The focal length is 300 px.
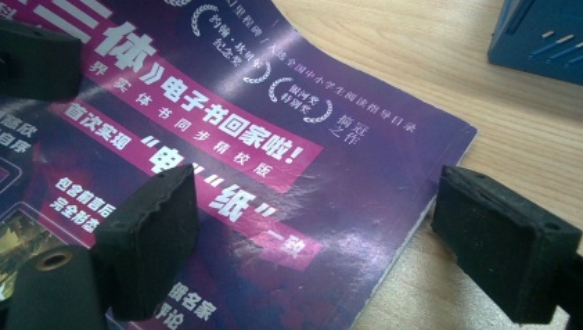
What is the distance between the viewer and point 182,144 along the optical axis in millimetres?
116

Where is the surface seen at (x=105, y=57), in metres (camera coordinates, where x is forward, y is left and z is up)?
(0.132, 0.082, 0.048)

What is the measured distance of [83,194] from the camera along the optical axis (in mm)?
109

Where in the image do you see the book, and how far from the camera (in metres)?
[274,158], 0.110 metres

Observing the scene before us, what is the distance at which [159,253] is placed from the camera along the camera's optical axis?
0.07 metres

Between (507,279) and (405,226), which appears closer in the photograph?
(507,279)

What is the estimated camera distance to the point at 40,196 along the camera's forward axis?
11.0 centimetres

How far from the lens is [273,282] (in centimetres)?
9.0

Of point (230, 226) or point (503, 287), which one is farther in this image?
point (230, 226)

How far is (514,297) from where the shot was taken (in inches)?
2.52

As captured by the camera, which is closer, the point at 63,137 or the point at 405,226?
the point at 405,226

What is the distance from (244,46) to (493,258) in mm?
125

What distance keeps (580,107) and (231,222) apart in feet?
0.47

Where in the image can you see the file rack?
[543, 36]

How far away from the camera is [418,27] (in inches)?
6.04

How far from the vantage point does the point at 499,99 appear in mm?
126

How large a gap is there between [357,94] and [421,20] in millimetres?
71

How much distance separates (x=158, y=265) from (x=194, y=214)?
0.02 m

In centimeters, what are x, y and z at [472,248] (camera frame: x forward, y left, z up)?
(7.6, -4.6, -2.1)
